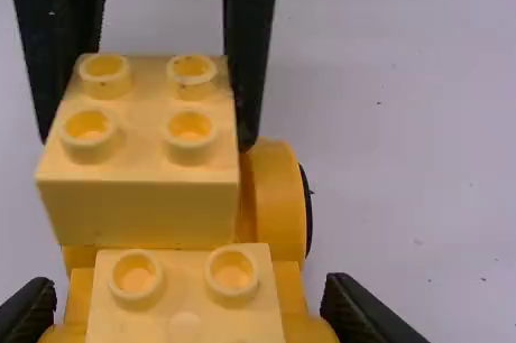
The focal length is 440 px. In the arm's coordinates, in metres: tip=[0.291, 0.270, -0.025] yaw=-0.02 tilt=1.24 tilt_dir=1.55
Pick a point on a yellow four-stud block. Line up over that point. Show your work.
Yellow four-stud block: at (141, 209)
Where the gripper would land: (196, 302)
Offset right in the picture: about -0.009 m
Offset up in the picture: about 0.002 m
Picture right, in the arm's axes = (cos(yaw), sin(yaw)) = (cos(-0.02), sin(-0.02)) = (1.000, -0.020)
Picture up, in the arm's axes = (-sin(yaw), cos(yaw)) = (0.020, 1.000)
Move = offset right * picture right + offset up * picture up = -0.009 * (1.000, -0.020) + 0.002 * (0.020, 1.000) = (-0.009, 0.002) m
Target = tip + move = (0.291, 0.270) + (-0.009, 0.002) = (0.282, 0.272) m
Length of the move = sqrt((-0.009)^2 + 0.002^2) = 0.009 m
Lined up to begin with (within 0.02 m)? 0.009 < 0.02, so yes
